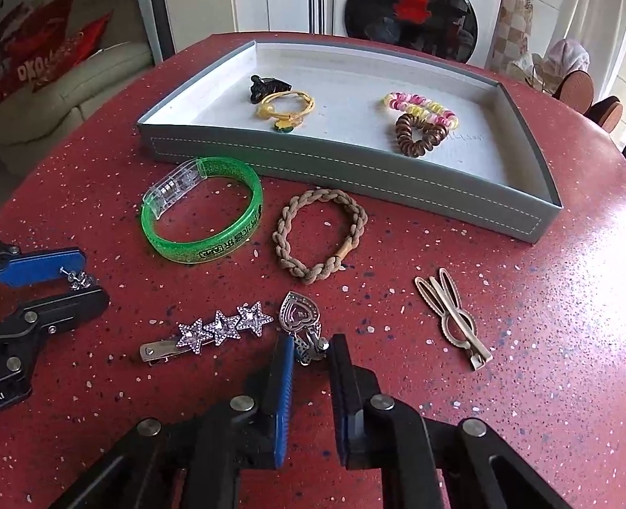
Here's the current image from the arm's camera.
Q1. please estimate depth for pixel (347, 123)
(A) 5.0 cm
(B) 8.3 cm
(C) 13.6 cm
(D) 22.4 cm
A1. (D) 22.4 cm

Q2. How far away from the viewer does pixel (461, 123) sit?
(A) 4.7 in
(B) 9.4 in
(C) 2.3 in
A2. (B) 9.4 in

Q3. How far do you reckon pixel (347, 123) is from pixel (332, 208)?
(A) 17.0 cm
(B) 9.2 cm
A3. (B) 9.2 cm

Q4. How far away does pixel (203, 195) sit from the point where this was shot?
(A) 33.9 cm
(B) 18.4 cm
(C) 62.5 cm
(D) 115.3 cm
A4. (B) 18.4 cm

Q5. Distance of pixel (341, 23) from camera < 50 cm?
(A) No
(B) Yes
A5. (A) No

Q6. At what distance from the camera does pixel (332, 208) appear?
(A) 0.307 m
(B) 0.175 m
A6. (B) 0.175 m

